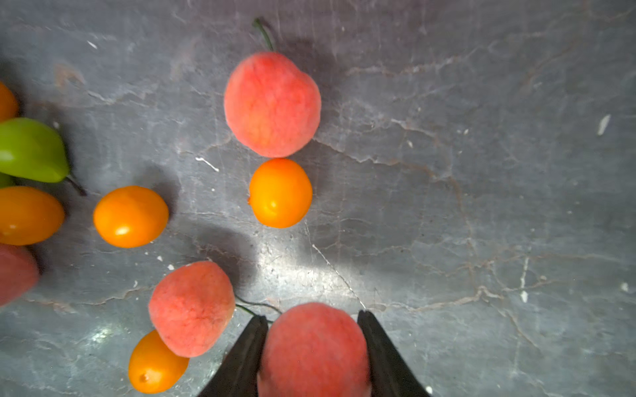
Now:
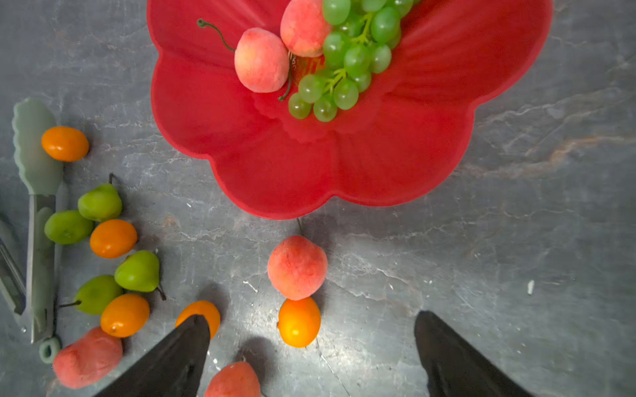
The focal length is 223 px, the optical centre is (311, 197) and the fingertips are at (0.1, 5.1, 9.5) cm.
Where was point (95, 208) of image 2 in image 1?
out of view
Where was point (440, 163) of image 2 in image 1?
out of view
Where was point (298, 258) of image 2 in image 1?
[275, 74]
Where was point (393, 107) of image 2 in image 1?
out of view
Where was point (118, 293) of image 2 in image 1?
[6, 185]
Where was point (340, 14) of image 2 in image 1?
out of view
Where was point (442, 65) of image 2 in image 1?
out of view
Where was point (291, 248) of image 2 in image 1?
[261, 59]
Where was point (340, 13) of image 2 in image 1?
out of view
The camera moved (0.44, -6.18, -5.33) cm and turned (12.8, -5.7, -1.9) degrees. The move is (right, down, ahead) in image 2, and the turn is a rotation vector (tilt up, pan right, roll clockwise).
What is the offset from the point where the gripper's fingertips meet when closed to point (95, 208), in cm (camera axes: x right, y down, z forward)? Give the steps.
Same point in image 1: out of view, so can't triangulate
Depth by eye ≈ 20.3 cm
Right of the camera = (x − centre x) × depth ÷ focal length = (95 − 311) × 20.3 ÷ 223 = -19.7 cm
Down from the camera = (y − centre y) × depth ÷ focal length = (208 − 197) × 20.3 ÷ 223 = 1.0 cm
Offset = (right, down, depth) − fingertips = (-19.7, 1.0, 20.3) − (0.1, 5.1, 9.5) = (-19.8, -4.1, 10.8) cm
Is that point where the fingertips would close? no
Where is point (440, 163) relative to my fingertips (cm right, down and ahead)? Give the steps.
Same point in image 1: out of view, so can't triangulate
Depth by eye ≈ 12.3 cm
Right of the camera = (x − centre x) × depth ÷ focal length = (440 − 311) × 12.3 ÷ 223 = 7.1 cm
Down from the camera = (y − centre y) × depth ÷ focal length = (163 − 197) × 12.3 ÷ 223 = -1.9 cm
Offset = (right, down, depth) − fingertips = (7.1, -1.9, 12.3) − (0.1, 5.1, 9.5) = (7.0, -7.0, 2.8) cm
Is that point where the fingertips would close? no
